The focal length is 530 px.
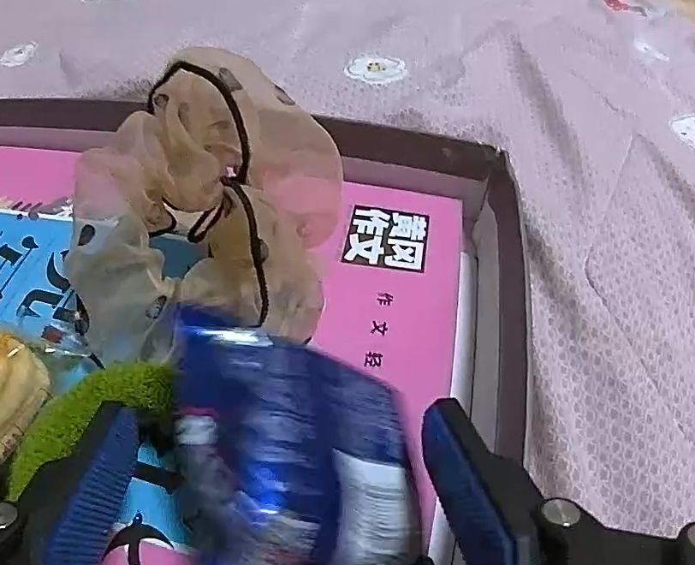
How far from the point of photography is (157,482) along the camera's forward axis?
13.9 cm

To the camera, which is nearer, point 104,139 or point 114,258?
point 114,258

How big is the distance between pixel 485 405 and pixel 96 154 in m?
0.14

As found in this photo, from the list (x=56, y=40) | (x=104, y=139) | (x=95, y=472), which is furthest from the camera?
(x=56, y=40)

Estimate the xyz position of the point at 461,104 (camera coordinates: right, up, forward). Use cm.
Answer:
(6.4, 9.6, 26.9)

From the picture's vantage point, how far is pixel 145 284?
14.9 cm

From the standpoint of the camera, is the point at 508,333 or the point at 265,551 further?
the point at 508,333

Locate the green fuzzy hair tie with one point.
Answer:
(93, 388)

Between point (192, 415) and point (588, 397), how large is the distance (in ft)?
0.42

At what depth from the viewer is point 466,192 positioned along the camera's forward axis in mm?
220

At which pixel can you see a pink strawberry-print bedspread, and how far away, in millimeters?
(630,187), 239 millimeters

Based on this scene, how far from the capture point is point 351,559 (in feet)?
0.31

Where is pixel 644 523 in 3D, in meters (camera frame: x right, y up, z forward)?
(0.095, -0.074, 0.133)

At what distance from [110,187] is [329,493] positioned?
0.11 metres

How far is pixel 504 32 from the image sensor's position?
345 mm

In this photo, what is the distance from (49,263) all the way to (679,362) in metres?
0.26

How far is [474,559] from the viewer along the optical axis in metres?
0.08

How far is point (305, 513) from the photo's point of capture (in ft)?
0.31

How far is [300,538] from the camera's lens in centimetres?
9.1
